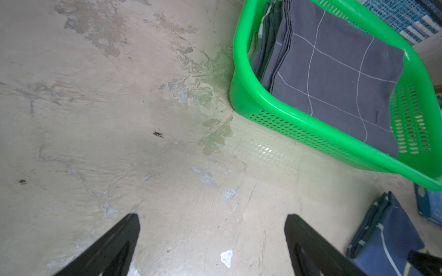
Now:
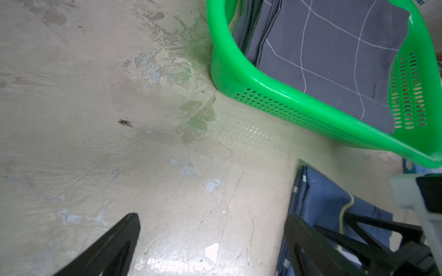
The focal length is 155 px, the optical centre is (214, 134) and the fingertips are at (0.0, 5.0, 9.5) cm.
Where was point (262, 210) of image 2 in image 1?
[273, 222]
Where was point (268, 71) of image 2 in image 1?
[279, 97]
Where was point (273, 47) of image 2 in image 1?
[283, 77]
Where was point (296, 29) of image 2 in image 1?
[303, 63]
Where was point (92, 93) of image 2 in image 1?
[134, 109]
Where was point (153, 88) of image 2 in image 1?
[182, 107]
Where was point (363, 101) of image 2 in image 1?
[365, 125]
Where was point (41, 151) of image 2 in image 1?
[93, 153]
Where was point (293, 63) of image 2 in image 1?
[301, 91]
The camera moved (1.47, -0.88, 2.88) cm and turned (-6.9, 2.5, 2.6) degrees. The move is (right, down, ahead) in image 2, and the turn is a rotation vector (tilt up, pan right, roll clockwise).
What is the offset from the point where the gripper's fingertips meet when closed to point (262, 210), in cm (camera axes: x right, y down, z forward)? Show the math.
Same point in image 1: (273, 222)
Lens distortion: small
Corrected for the turn = (273, 222) rotated by (6.9, -2.5, -2.6) degrees = (266, 195)
Disparity in y = 195 - 210 = -15 px
Pixels from centre = 195 - 134 = 61 px
Depth = (focal length * move down - pixels from centre * move ahead) / disparity = (155 * (-0.88) - 61 * 2.88) / (-15) = (-136.4 - 175.68) / (-15) = -312.08 / (-15) = 20.8 cm
Right of the camera ~ 6.4 cm
Down from the camera ~ 9.6 cm
Offset = (right, down, depth) - fingertips = (6.4, 9.6, 20.8) - (0.0, 5.0, 9.5) = (6.4, 4.6, 11.3) cm
If I closed now, would that point be between the fingertips? no
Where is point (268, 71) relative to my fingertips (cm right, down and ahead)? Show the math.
Same point in image 1: (279, 97)
Lens distortion: small
Corrected for the turn = (279, 97) rotated by (6.9, -2.5, -2.6) degrees = (271, 75)
Disparity in y = 75 - 71 = 4 px, too small to triangulate
Depth ~ 16.4 cm
Right of the camera ~ 5.7 cm
Down from the camera ~ -6.2 cm
Offset = (right, down, depth) - fingertips = (5.7, -6.2, 16.4) - (0.0, 5.0, 9.5) = (5.7, -11.2, 6.9) cm
If I closed now, would that point be between the fingertips? no
